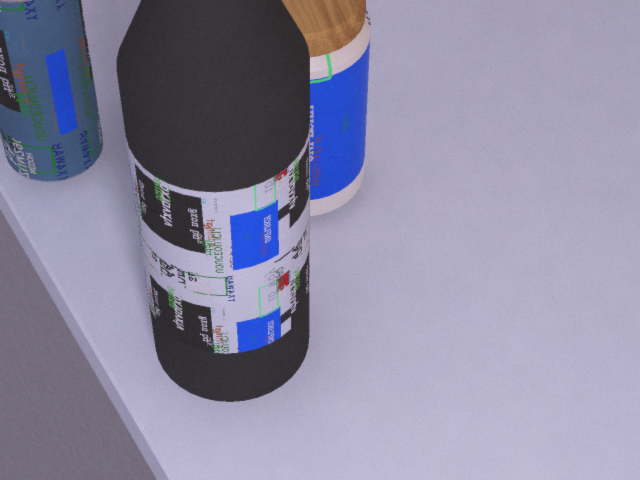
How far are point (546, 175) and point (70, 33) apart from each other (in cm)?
26.5

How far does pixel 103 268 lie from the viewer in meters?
0.732

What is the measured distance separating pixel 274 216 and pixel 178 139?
2.49 inches

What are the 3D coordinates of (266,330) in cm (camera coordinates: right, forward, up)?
(-2.4, 64.4, -4.1)

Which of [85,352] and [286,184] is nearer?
[286,184]

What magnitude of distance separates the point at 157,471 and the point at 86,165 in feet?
0.597

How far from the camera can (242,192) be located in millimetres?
568

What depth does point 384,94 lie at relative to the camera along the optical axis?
0.814m

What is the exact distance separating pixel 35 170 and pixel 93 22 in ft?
0.436

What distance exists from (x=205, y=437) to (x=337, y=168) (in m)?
0.155

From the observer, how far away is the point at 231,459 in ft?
2.166

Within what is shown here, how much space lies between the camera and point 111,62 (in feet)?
2.722

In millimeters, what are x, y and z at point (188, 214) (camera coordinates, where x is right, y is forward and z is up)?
(-53, 578, 10)

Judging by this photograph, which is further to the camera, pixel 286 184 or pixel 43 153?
pixel 43 153

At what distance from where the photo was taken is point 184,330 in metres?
0.644

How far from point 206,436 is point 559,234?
8.56 inches

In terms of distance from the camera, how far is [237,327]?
63.5cm

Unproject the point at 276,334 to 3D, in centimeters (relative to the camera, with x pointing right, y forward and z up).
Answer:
(-2.0, 65.2, -4.3)

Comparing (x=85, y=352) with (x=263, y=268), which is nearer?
(x=263, y=268)

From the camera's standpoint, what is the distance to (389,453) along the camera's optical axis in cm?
66.3

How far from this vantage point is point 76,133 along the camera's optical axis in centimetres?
74.5
